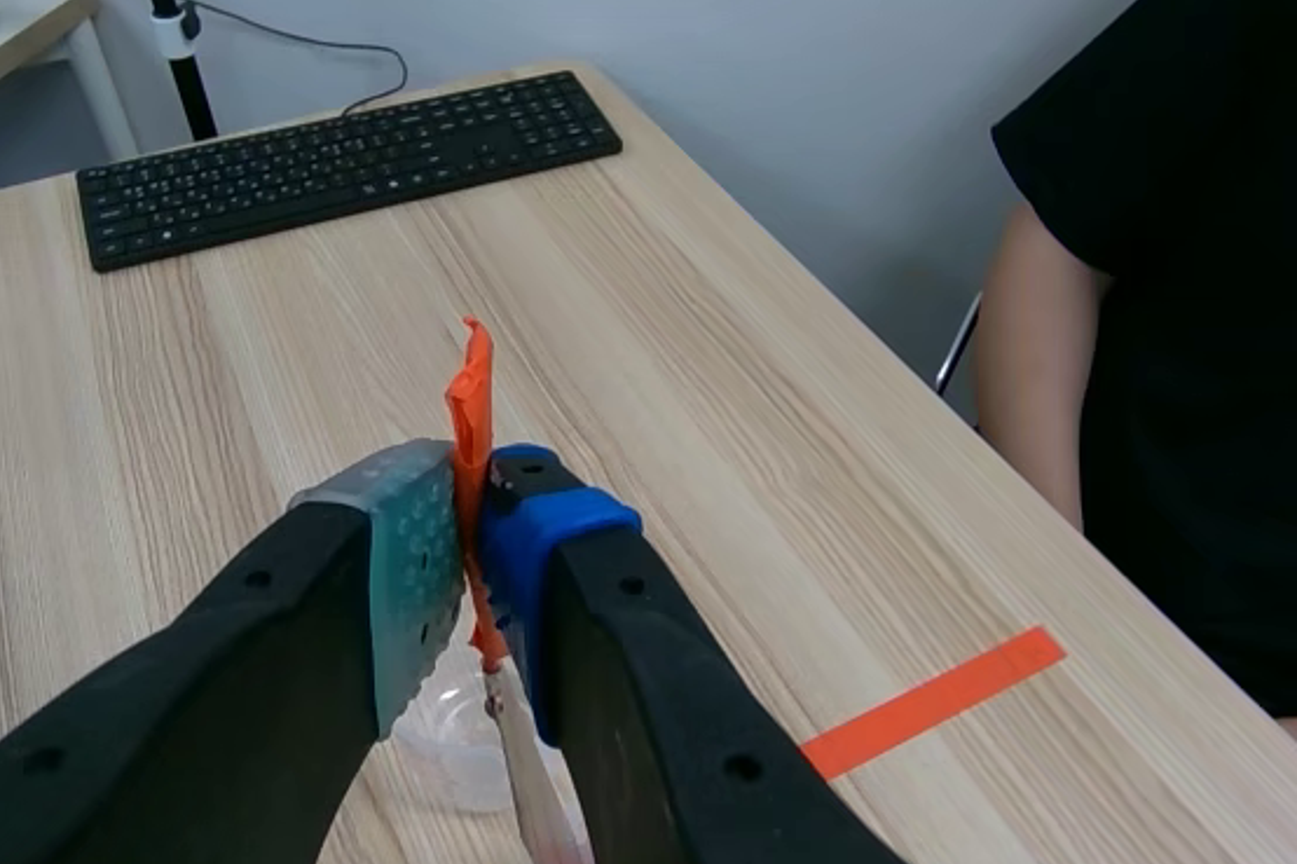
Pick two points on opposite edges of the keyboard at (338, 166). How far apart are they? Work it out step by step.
Actual size ≈ 42.4 cm
Endpoints: (84, 223), (598, 109)
Size in pixels = sqrt((598 - 84)^2 + (223 - 109)^2) = 526 px
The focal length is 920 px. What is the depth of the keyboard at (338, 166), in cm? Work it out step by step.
Distance from the camera = focal length * actual size / size in pixels = 920 * 42.4 / 526 = 74.2 cm
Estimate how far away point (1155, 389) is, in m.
0.598
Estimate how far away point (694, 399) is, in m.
0.589
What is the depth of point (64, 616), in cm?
48.5
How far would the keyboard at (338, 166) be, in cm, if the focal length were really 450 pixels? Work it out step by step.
Distance from the camera = focal length * actual size / size in pixels = 450 * 42.4 / 526 = 36.3 cm
